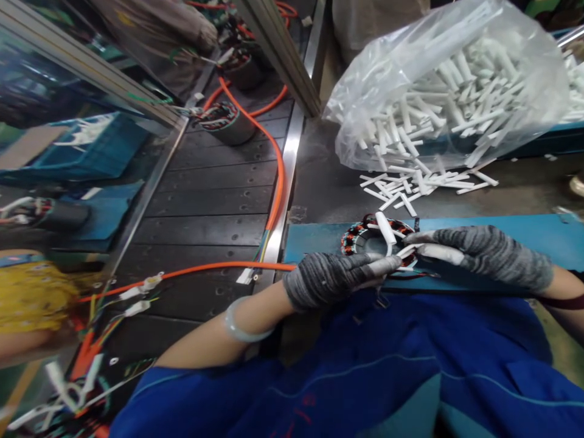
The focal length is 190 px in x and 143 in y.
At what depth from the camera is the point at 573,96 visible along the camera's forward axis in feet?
0.58

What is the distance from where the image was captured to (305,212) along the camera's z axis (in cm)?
43.5

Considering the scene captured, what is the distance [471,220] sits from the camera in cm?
25.8

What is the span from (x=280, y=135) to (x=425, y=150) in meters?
0.43

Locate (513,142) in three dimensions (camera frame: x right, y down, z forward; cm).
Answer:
(31.5, -15.1, 19.5)

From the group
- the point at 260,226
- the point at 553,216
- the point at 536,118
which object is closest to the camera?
the point at 536,118

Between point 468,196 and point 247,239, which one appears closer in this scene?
point 468,196

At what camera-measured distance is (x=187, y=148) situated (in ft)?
2.57

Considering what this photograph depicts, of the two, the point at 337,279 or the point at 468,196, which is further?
the point at 468,196

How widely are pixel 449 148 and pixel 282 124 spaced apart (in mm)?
497

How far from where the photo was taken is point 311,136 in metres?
0.53

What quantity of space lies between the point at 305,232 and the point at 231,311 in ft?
0.68

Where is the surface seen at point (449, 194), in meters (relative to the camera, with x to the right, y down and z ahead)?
(0.299, -0.063, 0.297)

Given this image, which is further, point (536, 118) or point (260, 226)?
point (260, 226)

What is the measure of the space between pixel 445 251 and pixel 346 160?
0.24 m

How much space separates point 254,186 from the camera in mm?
559

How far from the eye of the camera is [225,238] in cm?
53.4

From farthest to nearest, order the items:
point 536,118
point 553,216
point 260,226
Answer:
1. point 260,226
2. point 553,216
3. point 536,118

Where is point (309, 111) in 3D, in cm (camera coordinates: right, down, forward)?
(5.2, -38.8, 53.2)

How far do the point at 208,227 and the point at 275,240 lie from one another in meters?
0.21

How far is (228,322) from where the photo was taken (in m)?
0.28

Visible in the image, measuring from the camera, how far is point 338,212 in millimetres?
400

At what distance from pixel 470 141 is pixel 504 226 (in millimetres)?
199
